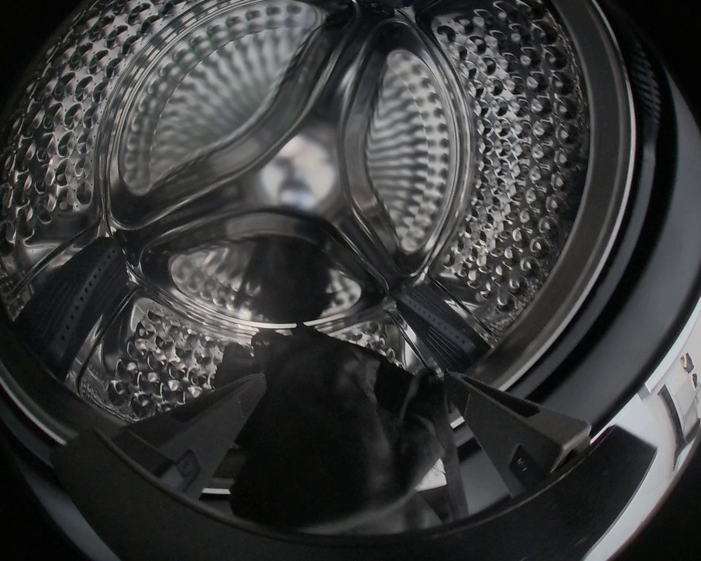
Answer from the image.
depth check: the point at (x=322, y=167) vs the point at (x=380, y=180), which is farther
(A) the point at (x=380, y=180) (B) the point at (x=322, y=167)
A
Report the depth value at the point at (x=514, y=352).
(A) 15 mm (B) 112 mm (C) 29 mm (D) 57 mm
B
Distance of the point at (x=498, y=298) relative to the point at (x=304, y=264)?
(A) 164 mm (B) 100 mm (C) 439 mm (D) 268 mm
D
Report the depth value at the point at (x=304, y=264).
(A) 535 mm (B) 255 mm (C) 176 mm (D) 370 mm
B
